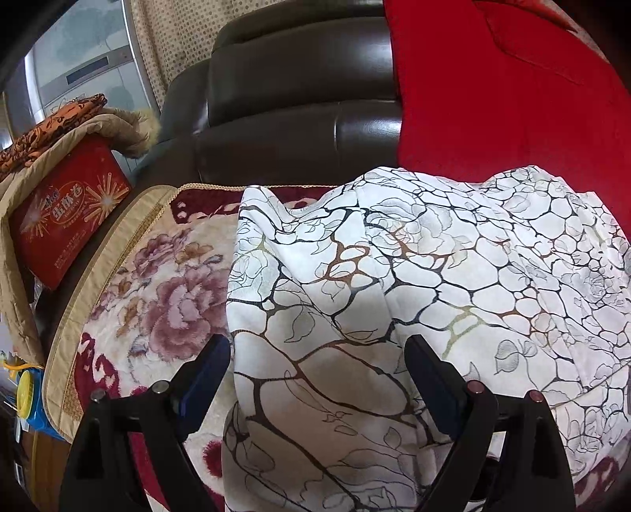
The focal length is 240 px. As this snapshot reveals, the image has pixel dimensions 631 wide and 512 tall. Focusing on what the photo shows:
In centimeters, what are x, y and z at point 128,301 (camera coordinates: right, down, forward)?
(-27.5, 4.4, 27.9)

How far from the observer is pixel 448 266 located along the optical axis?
0.16 m

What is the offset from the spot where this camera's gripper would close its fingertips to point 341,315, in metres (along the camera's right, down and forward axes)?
(0.018, -0.005, 0.030)

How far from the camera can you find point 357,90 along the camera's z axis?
354 mm

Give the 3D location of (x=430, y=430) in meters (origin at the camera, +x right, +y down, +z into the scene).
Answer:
(0.059, 0.081, 0.093)

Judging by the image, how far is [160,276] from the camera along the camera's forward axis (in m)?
0.30

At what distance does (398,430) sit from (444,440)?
0.084ft

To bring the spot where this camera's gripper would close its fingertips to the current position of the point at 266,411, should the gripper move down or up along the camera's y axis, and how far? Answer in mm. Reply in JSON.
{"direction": "down", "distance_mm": 30}

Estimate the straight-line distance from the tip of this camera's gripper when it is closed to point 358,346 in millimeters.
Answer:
31

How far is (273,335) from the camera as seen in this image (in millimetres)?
137

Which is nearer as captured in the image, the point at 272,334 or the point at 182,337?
the point at 272,334

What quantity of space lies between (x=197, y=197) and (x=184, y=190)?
53 millimetres

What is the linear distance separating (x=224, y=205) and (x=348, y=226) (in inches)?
11.65

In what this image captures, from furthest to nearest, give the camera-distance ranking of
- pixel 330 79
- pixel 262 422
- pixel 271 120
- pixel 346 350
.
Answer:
pixel 271 120 → pixel 330 79 → pixel 346 350 → pixel 262 422

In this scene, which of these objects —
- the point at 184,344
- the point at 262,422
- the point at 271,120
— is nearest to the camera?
the point at 262,422

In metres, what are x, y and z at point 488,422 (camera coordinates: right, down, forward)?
(0.052, 0.046, 0.048)

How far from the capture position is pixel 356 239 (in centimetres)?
18.5

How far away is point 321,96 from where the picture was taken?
0.38 m

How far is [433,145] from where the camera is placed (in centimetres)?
31.4

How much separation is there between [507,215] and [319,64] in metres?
0.43

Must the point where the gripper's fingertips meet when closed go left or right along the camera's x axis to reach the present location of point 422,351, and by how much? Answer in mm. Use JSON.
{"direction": "right", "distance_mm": 46}

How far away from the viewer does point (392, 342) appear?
0.14 metres

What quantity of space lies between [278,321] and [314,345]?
0.087 feet

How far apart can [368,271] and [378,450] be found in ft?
0.38

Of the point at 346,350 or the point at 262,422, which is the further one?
the point at 346,350

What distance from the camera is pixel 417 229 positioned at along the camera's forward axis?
18.5 cm

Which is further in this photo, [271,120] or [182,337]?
[271,120]
